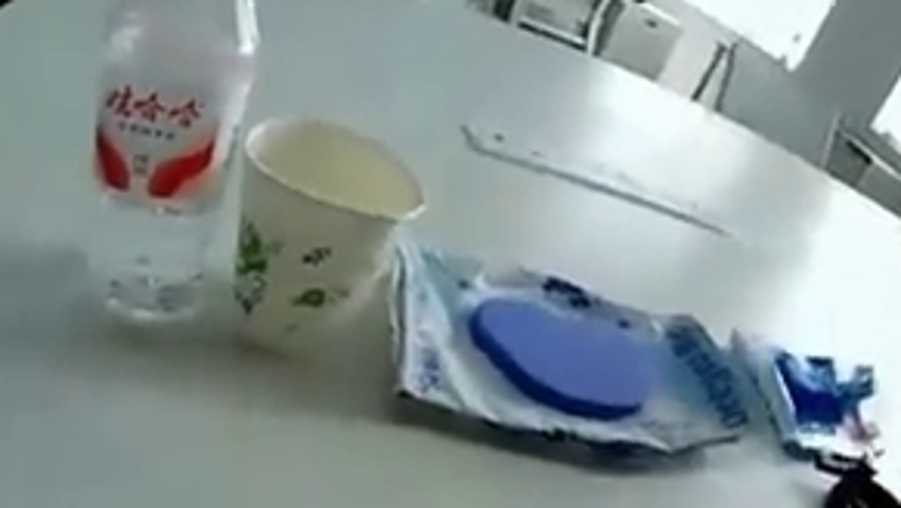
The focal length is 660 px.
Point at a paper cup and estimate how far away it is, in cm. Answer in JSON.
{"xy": [298, 159], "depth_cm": 26.1}
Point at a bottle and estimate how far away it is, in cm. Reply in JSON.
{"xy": [181, 29], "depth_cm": 18.2}
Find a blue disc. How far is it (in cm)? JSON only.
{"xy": [580, 367], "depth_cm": 31.8}
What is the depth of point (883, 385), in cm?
49.7
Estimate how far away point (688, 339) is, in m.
0.36
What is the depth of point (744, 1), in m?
3.08
